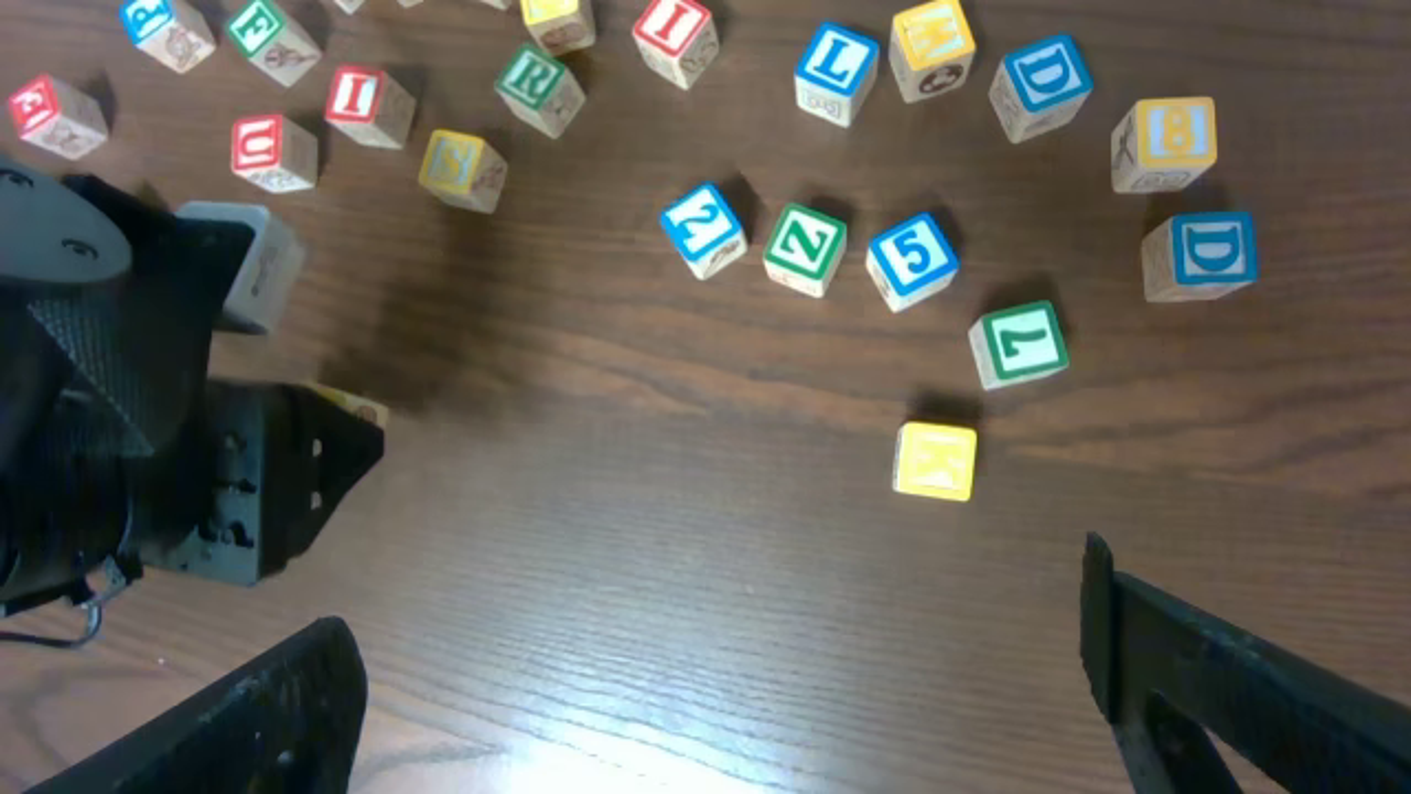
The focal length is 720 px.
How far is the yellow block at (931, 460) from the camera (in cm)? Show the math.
True size ~ 3.1 cm
Endpoints: (898, 456), (972, 466)
Apparent size = sqrt((972 - 898)**2 + (466 - 456)**2) = 75 px
Distance from the camera = focal length * true size / apparent size = 720 * 3.1 / 75 = 29.8 cm
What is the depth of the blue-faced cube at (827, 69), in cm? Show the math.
True size ~ 3.4 cm
Endpoints: (802, 59), (869, 87)
Apparent size = sqrt((869 - 802)**2 + (87 - 59)**2) = 73 px
Distance from the camera = focal length * true size / apparent size = 720 * 3.4 / 73 = 33.5 cm
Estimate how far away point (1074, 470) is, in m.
0.323
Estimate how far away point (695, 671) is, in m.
0.342
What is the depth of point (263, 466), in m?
0.239
